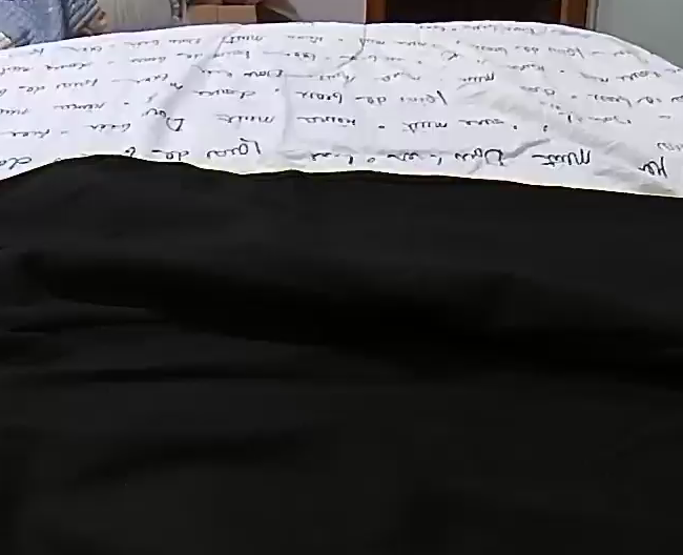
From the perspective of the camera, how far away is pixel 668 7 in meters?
1.352

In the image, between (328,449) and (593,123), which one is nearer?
(328,449)

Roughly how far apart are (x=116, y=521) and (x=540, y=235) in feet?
0.858

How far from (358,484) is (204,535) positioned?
53mm

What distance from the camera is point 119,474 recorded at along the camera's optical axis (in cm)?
23.8

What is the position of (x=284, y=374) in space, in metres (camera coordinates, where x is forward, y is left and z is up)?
(0.294, 0.022, -0.037)

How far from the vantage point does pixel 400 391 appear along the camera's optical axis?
0.288 m

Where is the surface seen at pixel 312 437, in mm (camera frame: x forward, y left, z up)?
(261, 9, -54)

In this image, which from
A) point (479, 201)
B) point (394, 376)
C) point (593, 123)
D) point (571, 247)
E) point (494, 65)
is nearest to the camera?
point (394, 376)

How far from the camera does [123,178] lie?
1.350 feet

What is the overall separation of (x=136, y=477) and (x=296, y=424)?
59 mm

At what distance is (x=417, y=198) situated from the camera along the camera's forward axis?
43.1cm

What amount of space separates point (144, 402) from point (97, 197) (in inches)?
6.05

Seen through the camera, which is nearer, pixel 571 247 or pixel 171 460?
pixel 171 460

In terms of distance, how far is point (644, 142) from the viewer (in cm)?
56.5

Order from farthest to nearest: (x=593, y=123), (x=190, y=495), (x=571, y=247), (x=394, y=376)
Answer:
(x=593, y=123)
(x=571, y=247)
(x=394, y=376)
(x=190, y=495)

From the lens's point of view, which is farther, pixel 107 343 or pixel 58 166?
pixel 58 166

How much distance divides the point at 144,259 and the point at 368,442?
126 mm

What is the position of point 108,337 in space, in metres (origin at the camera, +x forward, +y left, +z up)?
(0.305, 0.093, -0.023)

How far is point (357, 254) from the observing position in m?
0.334

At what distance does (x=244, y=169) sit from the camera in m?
0.483

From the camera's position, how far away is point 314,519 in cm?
23.0

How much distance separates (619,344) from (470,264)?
7.1cm
